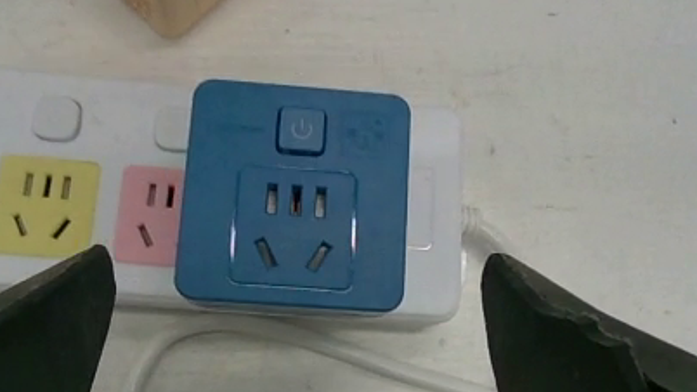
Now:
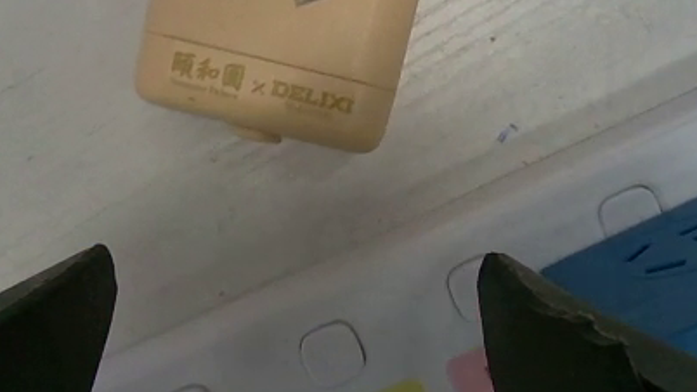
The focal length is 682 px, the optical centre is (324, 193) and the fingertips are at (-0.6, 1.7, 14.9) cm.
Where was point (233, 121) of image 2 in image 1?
out of view
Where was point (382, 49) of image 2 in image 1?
out of view
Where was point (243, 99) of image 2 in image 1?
out of view
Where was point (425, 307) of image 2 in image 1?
[137, 124]
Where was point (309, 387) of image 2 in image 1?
[27, 132]
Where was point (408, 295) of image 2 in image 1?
[130, 112]
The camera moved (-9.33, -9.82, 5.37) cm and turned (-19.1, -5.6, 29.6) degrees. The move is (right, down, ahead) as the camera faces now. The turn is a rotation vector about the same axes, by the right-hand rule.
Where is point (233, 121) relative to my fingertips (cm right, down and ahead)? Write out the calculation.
Match in image 1: out of view, so can't triangulate
Estimated depth: about 14.7 cm
Right of the camera = (x - centre x) * depth / focal length = (233 - 324) * 14.7 / 682 = -2.0 cm
Down from the camera = (y - centre y) * depth / focal length = (121 - 193) * 14.7 / 682 = -1.6 cm
Offset = (right, down, depth) - fingertips = (-2.0, -1.6, 14.7) - (-0.6, 1.7, 14.9) = (-1.4, -3.3, -0.2) cm
Between the fingers? no
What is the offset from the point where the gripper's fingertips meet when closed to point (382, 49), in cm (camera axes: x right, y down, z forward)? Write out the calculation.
Match in image 1: out of view, so can't triangulate
Estimated depth: about 14.1 cm
Right of the camera = (x - centre x) * depth / focal length = (382 - 324) * 14.1 / 682 = 1.2 cm
Down from the camera = (y - centre y) * depth / focal length = (49 - 193) * 14.1 / 682 = -3.0 cm
Offset = (right, down, depth) - fingertips = (1.2, -3.0, 14.1) - (-0.6, 1.7, 14.9) = (1.8, -4.7, -0.8) cm
Between the fingers? no
